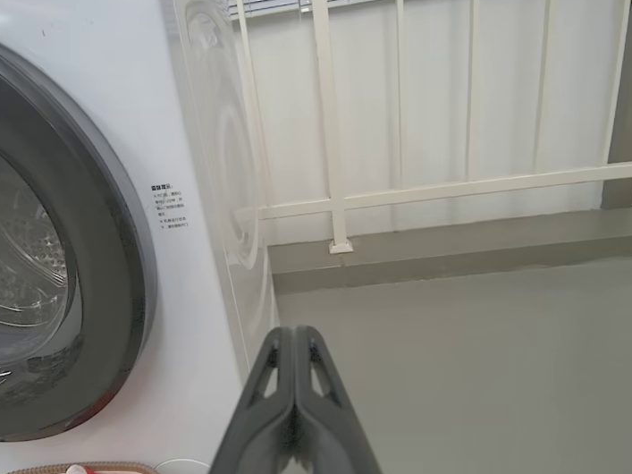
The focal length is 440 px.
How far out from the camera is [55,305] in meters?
0.517

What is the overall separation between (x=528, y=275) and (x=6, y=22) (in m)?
1.271

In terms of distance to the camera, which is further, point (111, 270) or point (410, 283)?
point (410, 283)

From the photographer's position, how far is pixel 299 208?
142.0 cm

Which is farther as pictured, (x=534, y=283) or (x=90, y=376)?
(x=534, y=283)

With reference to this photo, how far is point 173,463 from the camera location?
0.549 metres

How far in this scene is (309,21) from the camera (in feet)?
4.384

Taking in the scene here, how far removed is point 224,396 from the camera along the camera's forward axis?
516mm

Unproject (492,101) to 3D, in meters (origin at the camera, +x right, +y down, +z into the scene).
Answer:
(0.515, -0.393, 1.416)

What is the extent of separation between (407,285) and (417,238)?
0.210m

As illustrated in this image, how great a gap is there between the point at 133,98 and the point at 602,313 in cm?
107.7

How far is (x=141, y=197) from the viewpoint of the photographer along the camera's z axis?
444 millimetres

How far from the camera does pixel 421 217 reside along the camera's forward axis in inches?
60.98

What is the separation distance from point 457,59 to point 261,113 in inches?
23.06

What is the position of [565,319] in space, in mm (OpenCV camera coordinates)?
(568, 191, 1037)

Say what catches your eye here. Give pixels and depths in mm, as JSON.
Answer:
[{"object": "white railing", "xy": [467, 189], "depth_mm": 1405}]

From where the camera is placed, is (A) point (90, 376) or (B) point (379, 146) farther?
(B) point (379, 146)

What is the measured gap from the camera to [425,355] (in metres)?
0.965
